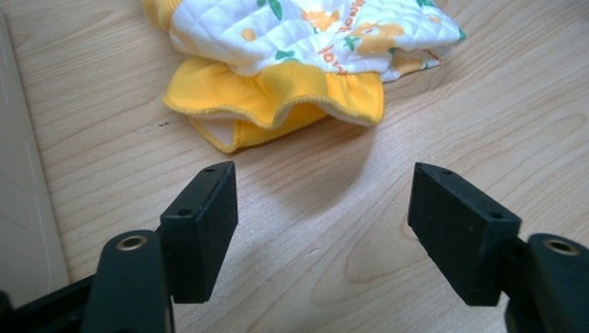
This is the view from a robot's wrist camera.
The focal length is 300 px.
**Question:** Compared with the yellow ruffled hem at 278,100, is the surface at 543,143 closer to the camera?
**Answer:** no

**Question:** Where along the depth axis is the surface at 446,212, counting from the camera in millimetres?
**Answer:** 78 millimetres

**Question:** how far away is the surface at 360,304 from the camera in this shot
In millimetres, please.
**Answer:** 108 millimetres

